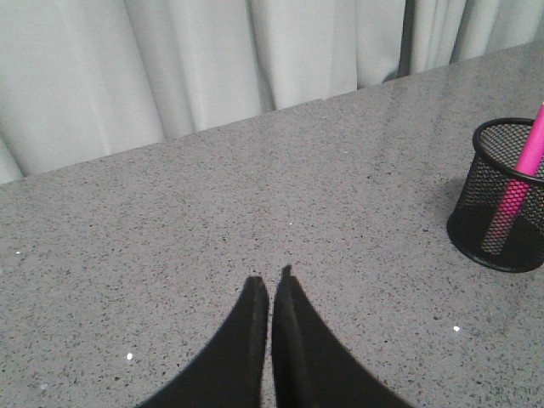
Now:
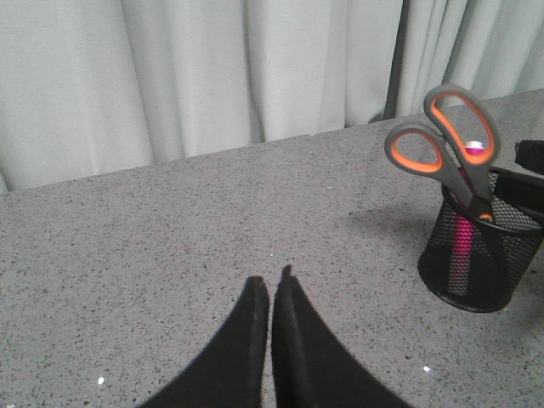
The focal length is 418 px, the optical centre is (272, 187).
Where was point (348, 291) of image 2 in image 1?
[371, 256]
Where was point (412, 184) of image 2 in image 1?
[432, 142]
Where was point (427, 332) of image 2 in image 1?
[456, 292]
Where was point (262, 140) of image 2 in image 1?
[272, 107]
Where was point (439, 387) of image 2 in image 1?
[471, 346]
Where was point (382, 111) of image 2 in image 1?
[396, 69]
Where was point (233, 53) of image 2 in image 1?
[237, 19]
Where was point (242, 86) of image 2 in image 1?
[249, 53]
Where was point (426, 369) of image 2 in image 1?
[456, 328]
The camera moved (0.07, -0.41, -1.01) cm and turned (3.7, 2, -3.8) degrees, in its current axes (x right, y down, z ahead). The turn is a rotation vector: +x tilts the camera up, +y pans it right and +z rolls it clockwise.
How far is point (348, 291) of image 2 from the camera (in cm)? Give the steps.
Same point in image 1: (371, 256)
Lens distortion: small
Without the rotation = (371, 256) rotated by (-3.7, -2, 3.8) degrees = (351, 289)
Parallax in x = 351 − 348 = 3 px, too small to triangulate
Depth ≈ 37.0 cm
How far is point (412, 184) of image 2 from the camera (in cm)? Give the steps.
Same point in image 1: (432, 142)
Lens distortion: small
Without the rotation = (432, 142) rotated by (-3.7, -2, 3.8) degrees = (417, 180)
Parallax in x = 417 − 412 = 5 px, too small to triangulate
Depth ≈ 51.0 cm
